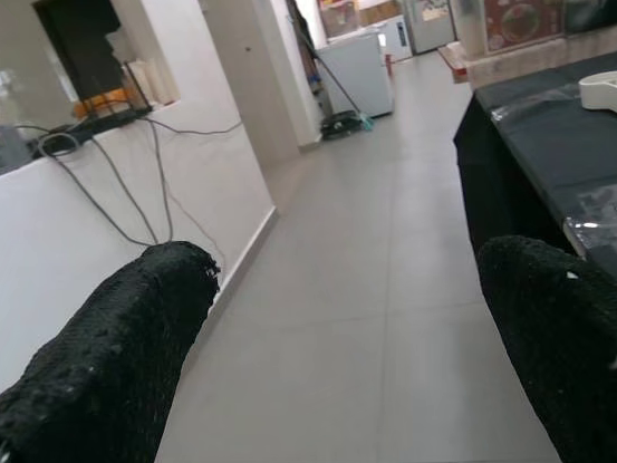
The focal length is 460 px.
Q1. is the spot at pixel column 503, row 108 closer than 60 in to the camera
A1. yes

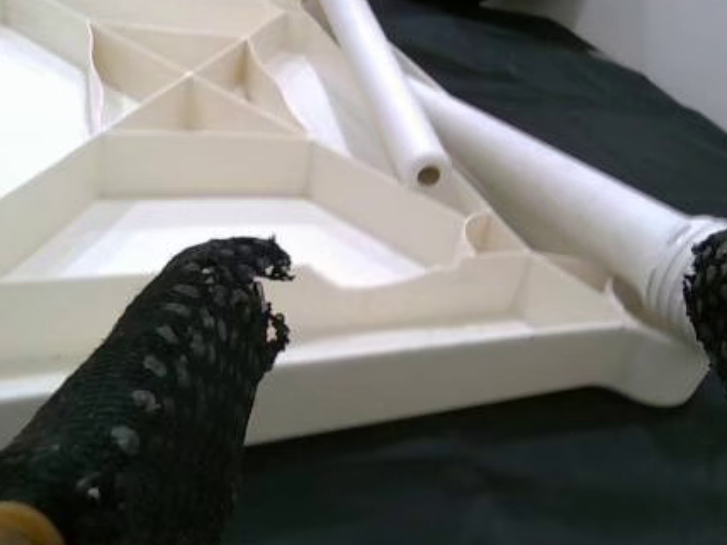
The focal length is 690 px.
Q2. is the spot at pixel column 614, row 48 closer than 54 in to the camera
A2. yes

